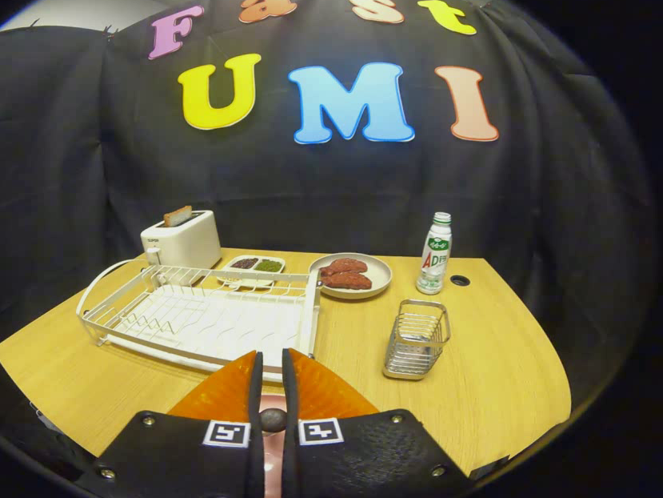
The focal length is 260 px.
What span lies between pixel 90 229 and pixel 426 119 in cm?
128.0

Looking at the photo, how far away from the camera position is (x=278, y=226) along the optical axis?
79.8 centimetres

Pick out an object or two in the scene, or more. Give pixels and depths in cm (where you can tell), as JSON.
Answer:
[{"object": "white toaster", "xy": [180, 242], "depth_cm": 51.8}, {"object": "white dish rack", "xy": [204, 314], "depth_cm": 44.9}, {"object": "small wire basket", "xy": [416, 338]}, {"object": "orange plate", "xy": [228, 394]}, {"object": "wooden table", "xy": [500, 382]}, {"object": "white bottle", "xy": [436, 254], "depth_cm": 52.0}]

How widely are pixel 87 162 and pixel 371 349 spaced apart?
3.878 feet

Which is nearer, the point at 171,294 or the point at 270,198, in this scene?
the point at 171,294

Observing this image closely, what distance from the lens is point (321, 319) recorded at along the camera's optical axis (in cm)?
47.9

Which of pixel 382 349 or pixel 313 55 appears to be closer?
pixel 382 349

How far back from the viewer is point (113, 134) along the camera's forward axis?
2.244 ft

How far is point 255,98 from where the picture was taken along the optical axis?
0.66 metres

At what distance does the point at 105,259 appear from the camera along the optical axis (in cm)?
78.6

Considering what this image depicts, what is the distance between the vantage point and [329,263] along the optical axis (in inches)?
26.80

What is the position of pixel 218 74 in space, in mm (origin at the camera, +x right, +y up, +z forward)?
(-330, 669, 621)

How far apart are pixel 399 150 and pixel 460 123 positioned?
234 millimetres

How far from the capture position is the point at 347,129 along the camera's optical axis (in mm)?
676

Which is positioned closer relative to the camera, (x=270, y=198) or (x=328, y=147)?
(x=328, y=147)

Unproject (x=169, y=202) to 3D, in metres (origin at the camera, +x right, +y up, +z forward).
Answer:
(-0.564, 0.191, 0.783)

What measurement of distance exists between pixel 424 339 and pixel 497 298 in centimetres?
28.4

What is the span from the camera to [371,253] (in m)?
0.80
